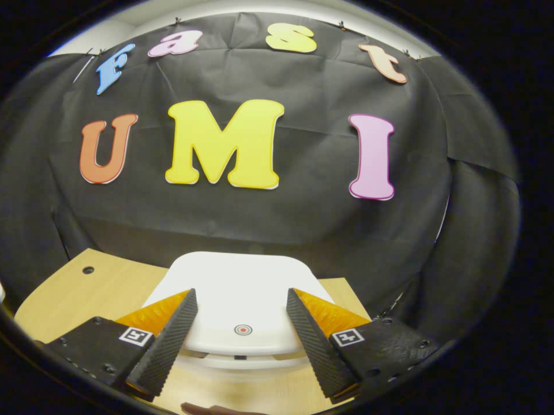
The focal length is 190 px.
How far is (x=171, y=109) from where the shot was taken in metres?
0.429

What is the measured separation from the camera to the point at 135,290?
1.331ft

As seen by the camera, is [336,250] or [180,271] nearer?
[180,271]

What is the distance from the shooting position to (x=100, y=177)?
43.0cm

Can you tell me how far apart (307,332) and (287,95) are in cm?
60.4

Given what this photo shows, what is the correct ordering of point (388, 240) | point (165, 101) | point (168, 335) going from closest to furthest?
1. point (168, 335)
2. point (165, 101)
3. point (388, 240)

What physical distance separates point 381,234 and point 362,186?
0.749 feet

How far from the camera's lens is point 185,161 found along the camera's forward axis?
483mm

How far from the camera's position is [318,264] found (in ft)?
1.983

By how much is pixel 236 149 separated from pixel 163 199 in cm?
29.2

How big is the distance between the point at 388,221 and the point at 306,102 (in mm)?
515

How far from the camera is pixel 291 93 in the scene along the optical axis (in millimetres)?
463

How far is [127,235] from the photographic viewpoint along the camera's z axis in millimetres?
507

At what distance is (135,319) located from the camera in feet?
0.216

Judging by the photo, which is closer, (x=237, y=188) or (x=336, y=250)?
(x=237, y=188)

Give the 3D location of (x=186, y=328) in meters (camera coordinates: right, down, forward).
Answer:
(-0.060, 0.099, 0.092)

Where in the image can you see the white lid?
(238, 282)

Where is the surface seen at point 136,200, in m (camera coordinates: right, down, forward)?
(-0.463, -0.033, 0.484)
